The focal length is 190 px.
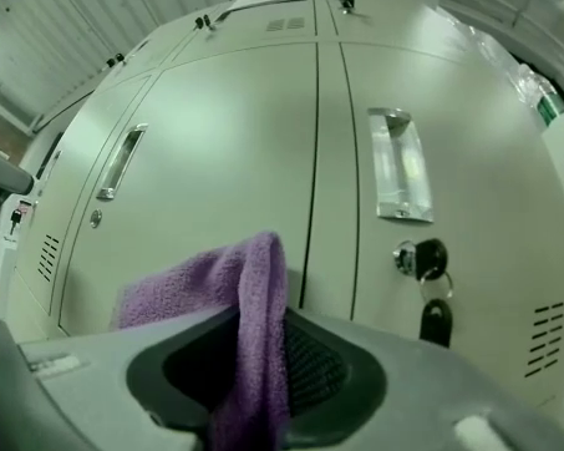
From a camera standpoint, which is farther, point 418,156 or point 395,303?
point 418,156

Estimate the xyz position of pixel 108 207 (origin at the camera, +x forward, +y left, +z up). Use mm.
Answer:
(155, 187, 17)

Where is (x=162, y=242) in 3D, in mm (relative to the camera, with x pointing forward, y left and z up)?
(135, 96, -15)

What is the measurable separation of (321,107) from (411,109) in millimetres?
90

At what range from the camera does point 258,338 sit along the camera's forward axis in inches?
3.23

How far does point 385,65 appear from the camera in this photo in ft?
0.555

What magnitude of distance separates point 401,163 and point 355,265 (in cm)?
8.8

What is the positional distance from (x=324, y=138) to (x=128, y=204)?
195 millimetres

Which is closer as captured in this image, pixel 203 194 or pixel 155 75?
pixel 203 194

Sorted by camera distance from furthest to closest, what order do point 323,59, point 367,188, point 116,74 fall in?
point 116,74 > point 323,59 > point 367,188

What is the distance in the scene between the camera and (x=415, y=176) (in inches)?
5.04

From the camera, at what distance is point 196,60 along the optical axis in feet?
0.739

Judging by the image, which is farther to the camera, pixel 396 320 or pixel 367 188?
pixel 367 188

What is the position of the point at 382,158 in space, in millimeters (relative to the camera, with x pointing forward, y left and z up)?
(135, -80, 51)

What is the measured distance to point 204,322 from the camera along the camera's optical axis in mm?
81

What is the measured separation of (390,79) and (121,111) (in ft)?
1.286

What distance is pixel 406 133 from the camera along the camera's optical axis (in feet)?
0.456

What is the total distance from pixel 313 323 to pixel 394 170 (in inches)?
4.77

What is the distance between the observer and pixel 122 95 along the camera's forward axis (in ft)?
0.773

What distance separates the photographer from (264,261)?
0.102 metres

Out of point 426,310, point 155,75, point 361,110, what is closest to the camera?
point 426,310

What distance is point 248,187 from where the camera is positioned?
0.461 feet
